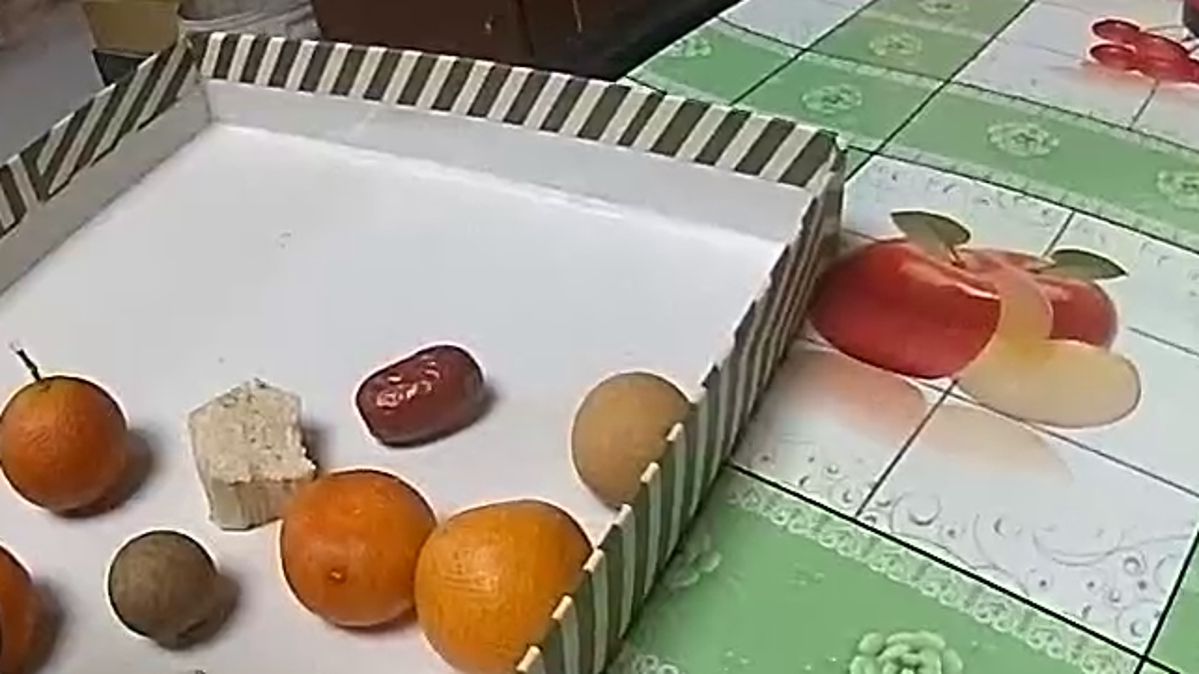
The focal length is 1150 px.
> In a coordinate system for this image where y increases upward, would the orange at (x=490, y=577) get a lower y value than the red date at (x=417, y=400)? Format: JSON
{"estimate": "yes"}
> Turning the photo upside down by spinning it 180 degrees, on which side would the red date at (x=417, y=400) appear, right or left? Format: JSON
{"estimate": "right"}
